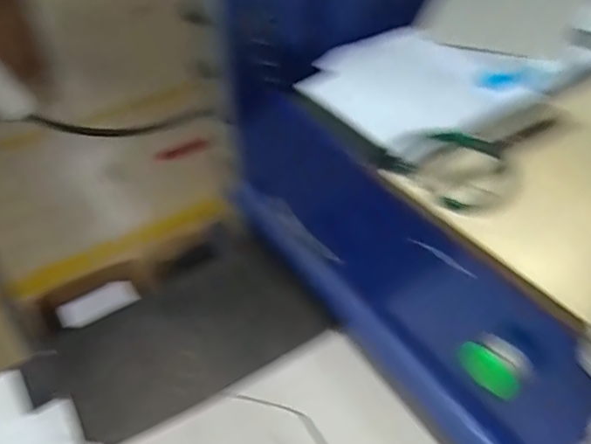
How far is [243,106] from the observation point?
73.1 centimetres

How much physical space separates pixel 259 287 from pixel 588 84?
0.479 meters

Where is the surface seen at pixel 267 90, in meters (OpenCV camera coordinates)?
(-0.038, -0.177, 0.717)

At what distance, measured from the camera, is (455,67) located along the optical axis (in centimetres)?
66.2

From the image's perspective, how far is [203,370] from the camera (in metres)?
0.700

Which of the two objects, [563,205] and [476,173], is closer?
[563,205]

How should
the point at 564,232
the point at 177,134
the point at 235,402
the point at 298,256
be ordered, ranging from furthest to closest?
the point at 177,134, the point at 298,256, the point at 235,402, the point at 564,232

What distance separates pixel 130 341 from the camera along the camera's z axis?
2.434 feet

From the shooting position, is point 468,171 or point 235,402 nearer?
point 468,171

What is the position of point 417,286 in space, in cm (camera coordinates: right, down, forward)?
(15.0, 7.9, 65.7)

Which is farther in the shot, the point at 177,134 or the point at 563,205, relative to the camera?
the point at 177,134

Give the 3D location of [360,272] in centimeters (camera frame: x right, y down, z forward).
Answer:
(8.5, 6.6, 69.9)

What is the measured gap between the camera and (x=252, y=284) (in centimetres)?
75.3

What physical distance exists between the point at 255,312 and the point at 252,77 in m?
0.318

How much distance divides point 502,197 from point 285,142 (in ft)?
1.066

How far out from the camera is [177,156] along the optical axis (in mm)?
2444

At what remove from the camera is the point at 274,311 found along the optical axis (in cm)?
72.8

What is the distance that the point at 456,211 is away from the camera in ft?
1.527

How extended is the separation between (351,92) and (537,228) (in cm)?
29.3

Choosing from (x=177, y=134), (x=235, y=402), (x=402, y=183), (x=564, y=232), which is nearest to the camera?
(x=564, y=232)

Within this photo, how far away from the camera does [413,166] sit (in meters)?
0.516

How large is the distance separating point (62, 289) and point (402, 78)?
1.450 m

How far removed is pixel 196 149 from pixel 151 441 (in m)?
1.991
